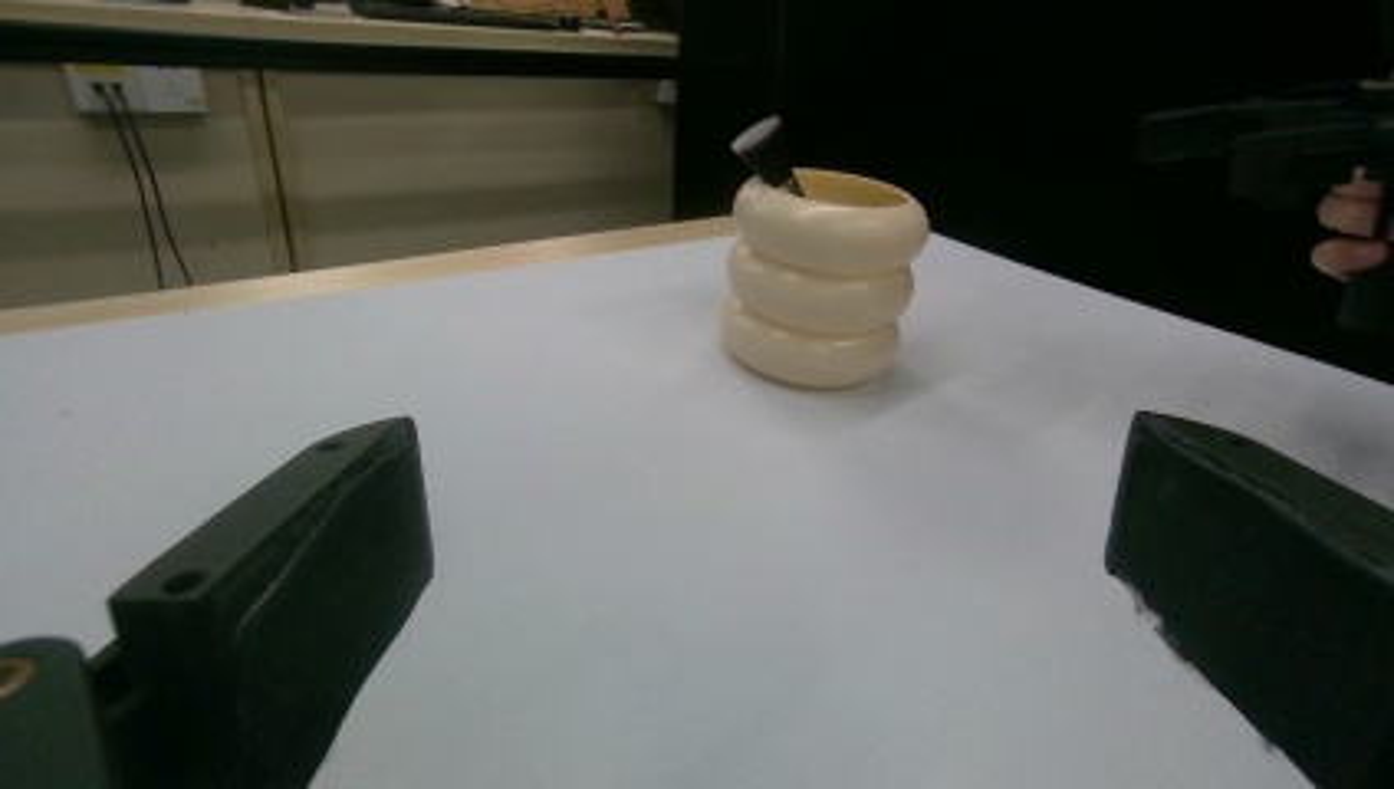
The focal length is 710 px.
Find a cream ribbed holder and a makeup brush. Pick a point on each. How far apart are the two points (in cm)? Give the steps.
Cream ribbed holder: pixel (826, 251), depth ≈ 34.0 cm
Makeup brush: pixel (757, 146), depth ≈ 34.9 cm
Gap across the image ≈ 6.3 cm
Depth gap = 34.9 - 34.0 = 0.9 cm
Distance = √(gap across the image² + depth gap²) = √(6.3² + 0.9²) = 6.4 cm
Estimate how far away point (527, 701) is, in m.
0.200
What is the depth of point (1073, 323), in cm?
50.8
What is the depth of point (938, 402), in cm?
38.4
